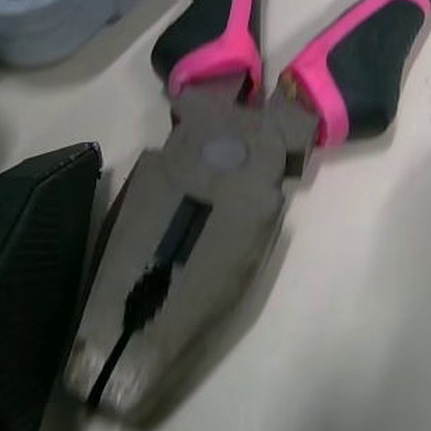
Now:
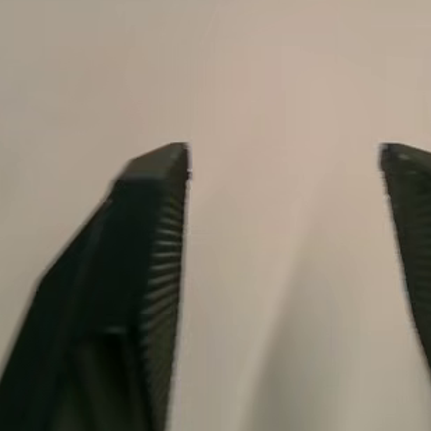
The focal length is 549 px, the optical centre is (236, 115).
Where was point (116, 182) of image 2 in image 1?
on the gripper
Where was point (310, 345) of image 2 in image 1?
out of view
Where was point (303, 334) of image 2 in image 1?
out of view
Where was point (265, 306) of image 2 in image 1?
out of view
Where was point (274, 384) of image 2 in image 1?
out of view
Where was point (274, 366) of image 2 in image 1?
out of view
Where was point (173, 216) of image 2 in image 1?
on the gripper
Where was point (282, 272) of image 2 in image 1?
out of view
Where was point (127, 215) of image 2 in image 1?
on the gripper
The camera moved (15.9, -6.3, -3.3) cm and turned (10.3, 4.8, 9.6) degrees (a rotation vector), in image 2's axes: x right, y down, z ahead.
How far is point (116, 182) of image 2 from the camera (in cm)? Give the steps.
Match in image 1: it moves with the camera, so can't triangulate
Depth by eye ≈ 7.8 cm
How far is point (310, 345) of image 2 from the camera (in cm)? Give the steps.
Match in image 1: out of view, so can't triangulate
Depth by eye ≈ 14.0 cm
